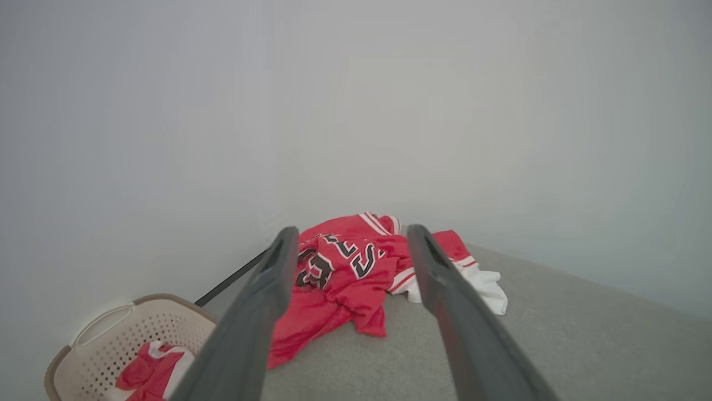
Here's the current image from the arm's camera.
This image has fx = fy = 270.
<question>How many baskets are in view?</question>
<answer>Just one</answer>
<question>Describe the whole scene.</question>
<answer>Crumpled red and white clothing, some of it with dark lettering, lies on a grey surface in front of plain pale walls. At the lower left is a light-coloured basket with holes, holding more red and white fabric. Two dark gripper fingers reach in from the bottom of the view.</answer>
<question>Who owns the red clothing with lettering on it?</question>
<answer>The photo doesn't show who owns it, so I can't tell.</answer>
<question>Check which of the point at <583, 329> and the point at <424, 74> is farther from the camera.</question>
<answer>The point at <424, 74></answer>
